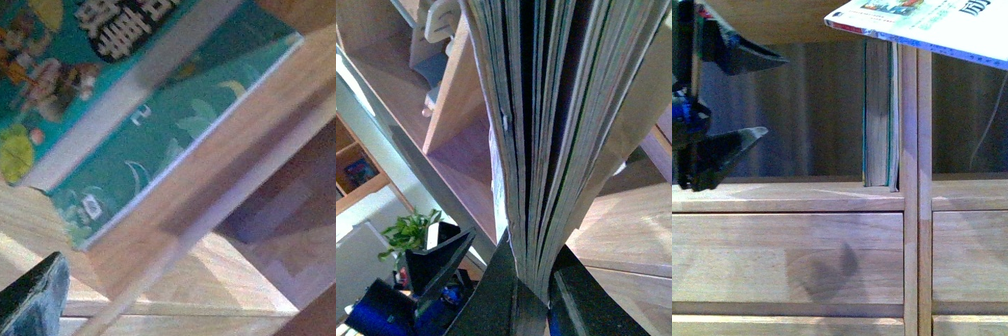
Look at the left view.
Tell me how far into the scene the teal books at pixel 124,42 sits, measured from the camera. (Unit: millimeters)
Roughly 305 millimeters from the viewpoint.

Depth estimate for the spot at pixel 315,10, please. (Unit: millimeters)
Close to 290 millimeters.

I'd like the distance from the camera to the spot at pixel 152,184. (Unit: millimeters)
Depth: 305 millimeters.

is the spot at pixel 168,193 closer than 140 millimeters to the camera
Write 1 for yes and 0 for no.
0

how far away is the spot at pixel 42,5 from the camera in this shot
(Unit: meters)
I'd estimate 0.377 meters.

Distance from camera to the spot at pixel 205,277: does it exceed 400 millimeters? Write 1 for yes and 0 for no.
1

